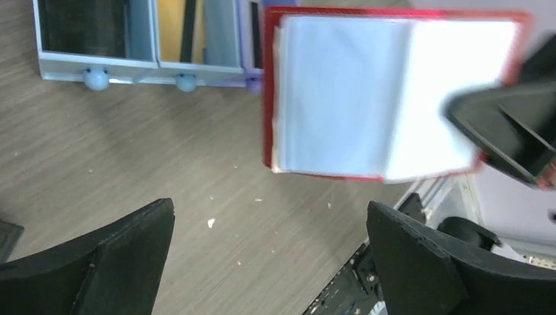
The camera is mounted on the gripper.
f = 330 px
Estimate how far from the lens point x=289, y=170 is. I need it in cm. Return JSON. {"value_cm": 21.2}
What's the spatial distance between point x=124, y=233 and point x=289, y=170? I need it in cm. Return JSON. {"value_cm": 12.6}
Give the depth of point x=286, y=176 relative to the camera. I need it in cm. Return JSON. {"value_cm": 42.4}
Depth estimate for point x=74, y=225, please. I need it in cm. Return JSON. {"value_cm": 28.1}
